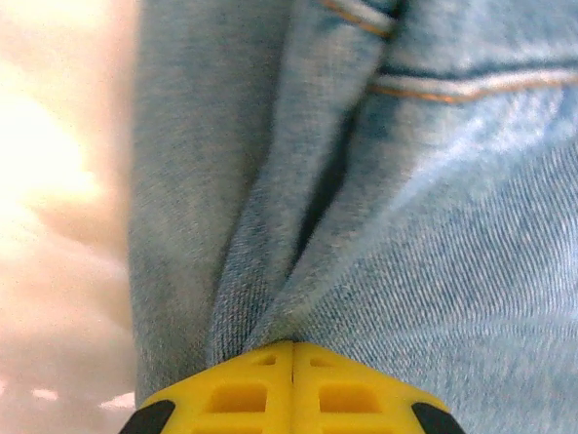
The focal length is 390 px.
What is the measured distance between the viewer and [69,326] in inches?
3.53

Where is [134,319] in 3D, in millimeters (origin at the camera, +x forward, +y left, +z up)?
(94, 38, -25)

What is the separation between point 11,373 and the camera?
0.087 meters

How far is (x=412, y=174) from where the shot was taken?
0.094m

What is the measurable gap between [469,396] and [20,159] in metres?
0.140

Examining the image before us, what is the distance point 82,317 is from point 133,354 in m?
0.015

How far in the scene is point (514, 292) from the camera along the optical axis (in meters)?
0.109

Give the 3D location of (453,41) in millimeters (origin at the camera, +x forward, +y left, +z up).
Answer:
(95, -41, 44)

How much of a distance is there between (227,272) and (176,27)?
5.7 cm

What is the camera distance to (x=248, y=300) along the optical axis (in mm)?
94

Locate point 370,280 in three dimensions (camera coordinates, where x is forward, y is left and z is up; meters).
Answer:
(0.100, -0.021, -0.017)

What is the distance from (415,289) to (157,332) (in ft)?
0.225

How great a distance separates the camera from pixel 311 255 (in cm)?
9.4

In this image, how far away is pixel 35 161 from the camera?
3.24 inches

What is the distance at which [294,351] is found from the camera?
84 mm

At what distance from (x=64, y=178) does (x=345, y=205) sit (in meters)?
0.065

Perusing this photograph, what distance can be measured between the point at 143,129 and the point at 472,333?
10.6 centimetres

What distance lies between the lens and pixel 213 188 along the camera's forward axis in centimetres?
9.4
